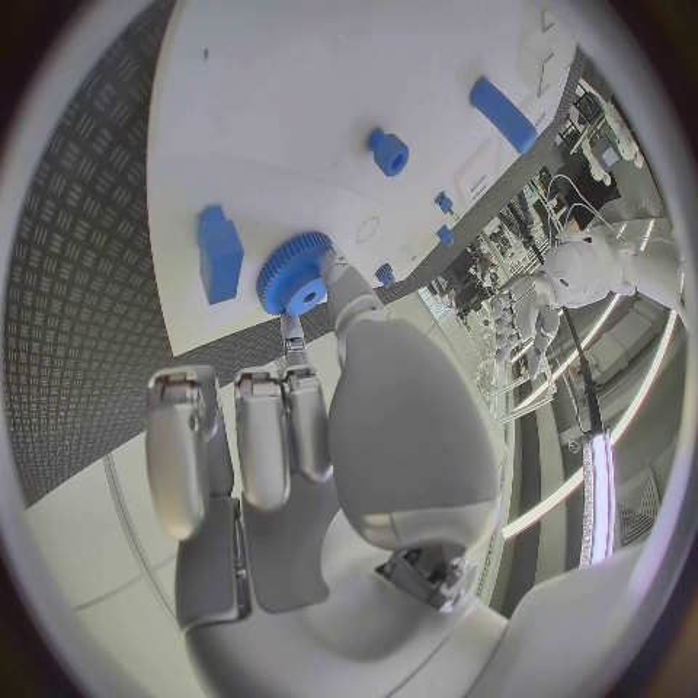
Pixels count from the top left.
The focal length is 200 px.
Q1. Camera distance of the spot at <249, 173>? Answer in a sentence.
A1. The spot at <249, 173> sits 2.4 in from the camera.

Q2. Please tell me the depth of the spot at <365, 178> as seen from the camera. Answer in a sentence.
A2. From the lens, the spot at <365, 178> is about 4.0 in away.

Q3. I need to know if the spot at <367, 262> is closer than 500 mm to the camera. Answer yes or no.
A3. yes

